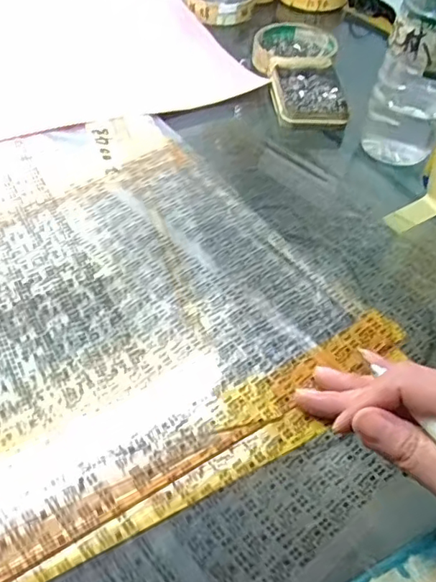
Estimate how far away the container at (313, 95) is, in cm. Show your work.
Edge pixels: (270, 96), (345, 96)
True size ≈ 7.0 cm
Size in the image = 345 - 270 = 75 px
Focal length ≈ 560 px
Depth = focal length * true size / size in the image = 560 * 7.0 / 75 = 52.3 cm
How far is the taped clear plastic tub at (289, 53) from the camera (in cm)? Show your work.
Edge pixels: (251, 55), (337, 42)
True size ≈ 9.0 cm
Size in the image = sqrt((337 - 251)^2 + (55 - 42)^2) = 87 px
Depth = focal length * true size / size in the image = 560 * 9.0 / 87 = 57.9 cm
